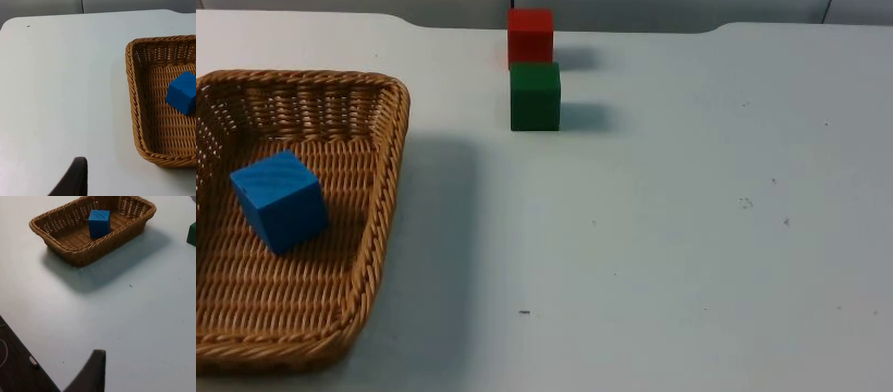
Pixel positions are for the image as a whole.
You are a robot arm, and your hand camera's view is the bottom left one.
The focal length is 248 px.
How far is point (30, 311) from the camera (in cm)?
50.7
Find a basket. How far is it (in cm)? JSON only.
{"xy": [79, 257], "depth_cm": 55.5}
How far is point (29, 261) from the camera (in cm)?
61.4
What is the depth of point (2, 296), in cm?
53.6
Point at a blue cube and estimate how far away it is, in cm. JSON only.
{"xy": [99, 223], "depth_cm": 62.7}
